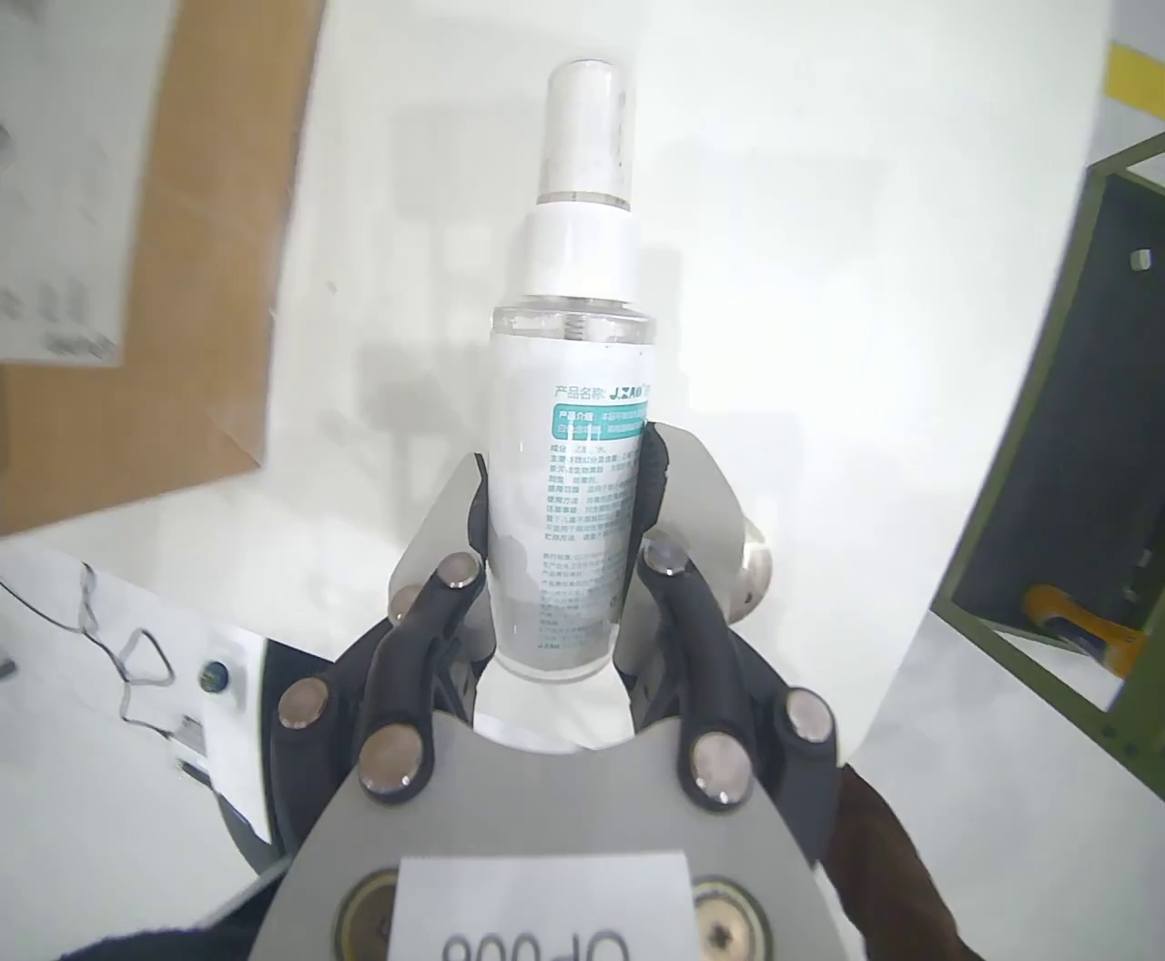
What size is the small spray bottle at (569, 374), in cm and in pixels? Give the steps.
True size ≈ 14.8 cm
Edge pixels: (549, 681), (591, 59)
Apparent size = √((591 - 549)² + (681 - 59)²) = 623 px
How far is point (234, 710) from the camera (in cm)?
59.0
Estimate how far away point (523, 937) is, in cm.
4.6
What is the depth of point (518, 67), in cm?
16.7
